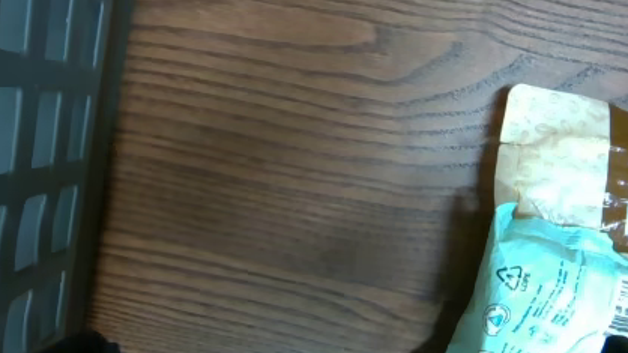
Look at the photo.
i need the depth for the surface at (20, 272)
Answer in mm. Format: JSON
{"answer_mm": 174}

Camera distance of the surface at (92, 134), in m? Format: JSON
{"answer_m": 0.208}

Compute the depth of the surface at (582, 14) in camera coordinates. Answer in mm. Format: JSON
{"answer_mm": 212}

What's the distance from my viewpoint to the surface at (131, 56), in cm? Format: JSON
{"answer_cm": 24.3}

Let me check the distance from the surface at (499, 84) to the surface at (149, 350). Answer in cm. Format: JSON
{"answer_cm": 21.9}

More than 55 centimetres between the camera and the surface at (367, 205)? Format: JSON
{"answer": false}

